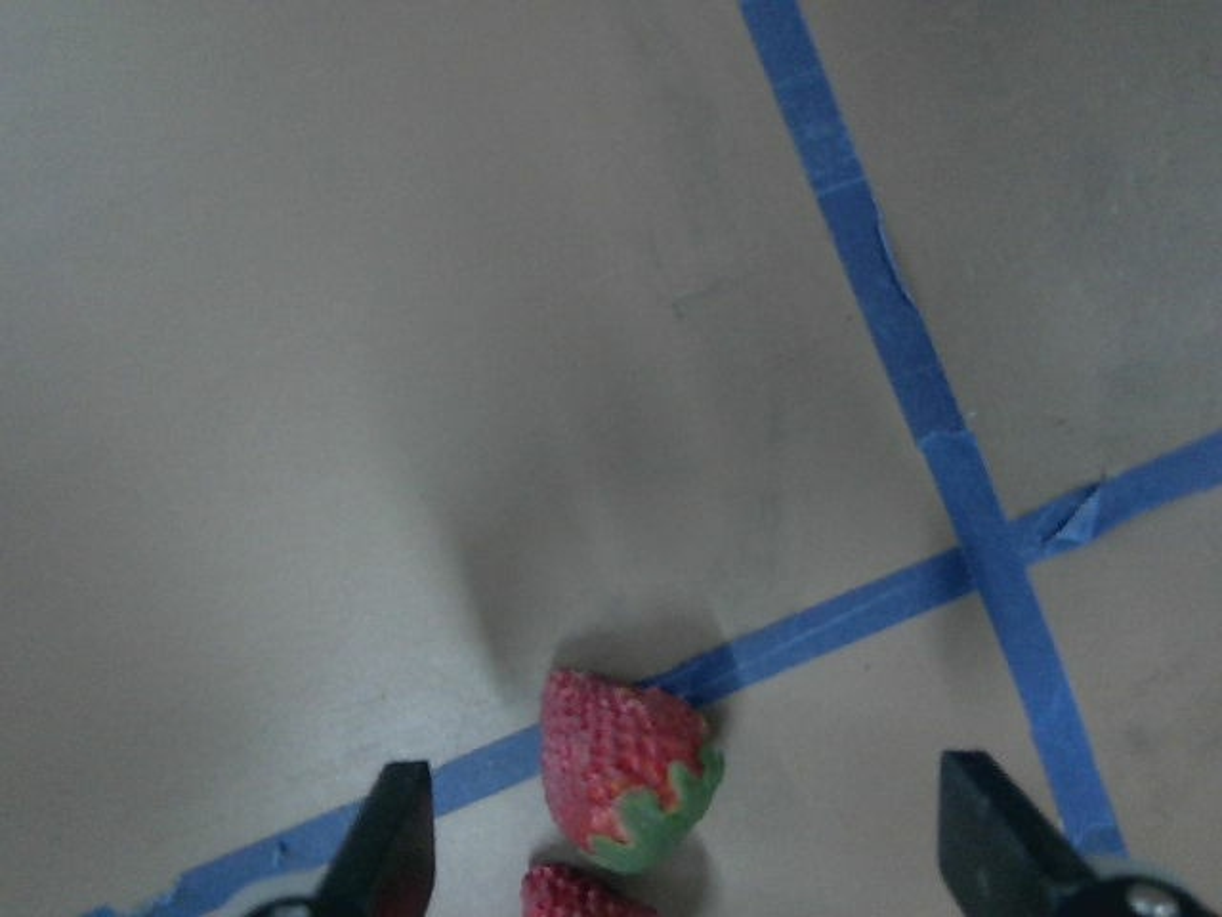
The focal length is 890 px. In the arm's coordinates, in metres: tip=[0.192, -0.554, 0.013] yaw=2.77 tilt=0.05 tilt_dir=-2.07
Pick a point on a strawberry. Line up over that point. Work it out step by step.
Strawberry: at (634, 768)
Going straight down, the gripper lands at: (681, 780)
Error right in the picture ≈ -0.008 m
Error up in the picture ≈ 0.008 m
Picture right, in the arm's axes = (cos(yaw), sin(yaw)) = (cos(2.77), sin(2.77)) = (-0.932, 0.363)
Picture up, in the arm's axes = (-sin(yaw), cos(yaw)) = (-0.363, -0.932)
Move = error right × picture right + error up × picture up = -0.008 × (-0.932, 0.363) + 0.008 × (-0.363, -0.932) = (0.005, -0.010) m
Target = tip + move = (0.192, -0.554) + (0.005, -0.010) = (0.197, -0.564) m
Length of the move = √(0.005² + (-0.010)²) = 0.011 m
Already lined up (within 0.02 m)? 0.011 < 0.02, so yes
